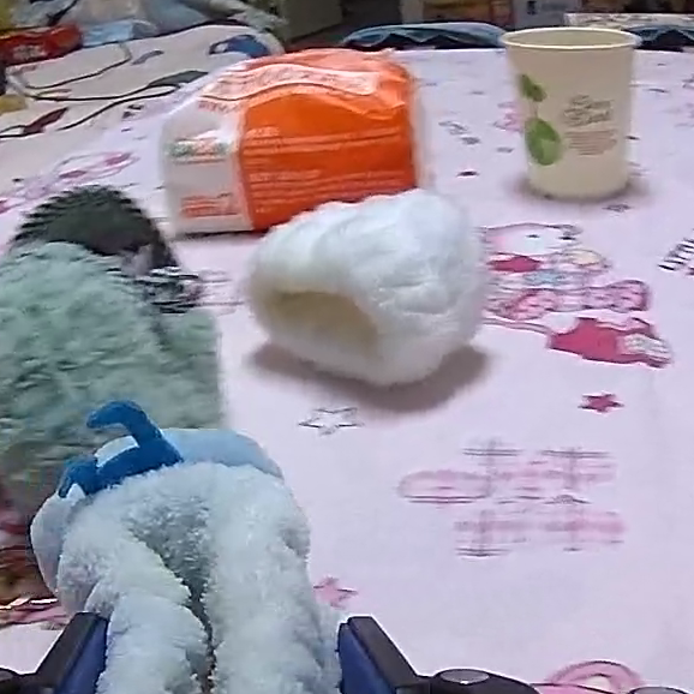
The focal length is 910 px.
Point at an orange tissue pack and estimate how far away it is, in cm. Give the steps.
Location: (271, 139)
Edges: (163, 163), (415, 116)
Size in pixels = √((415 - 163)² + (163 - 116)²) = 256 px
Actual size ≈ 8.3 cm
Distance from the camera = focal length · actual size / size in pixels = 910 · 8.3 / 256 = 29.5 cm
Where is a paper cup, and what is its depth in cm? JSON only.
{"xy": [572, 75], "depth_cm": 26.8}
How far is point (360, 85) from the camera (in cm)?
27.5
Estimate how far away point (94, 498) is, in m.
0.14
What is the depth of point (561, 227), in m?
0.27
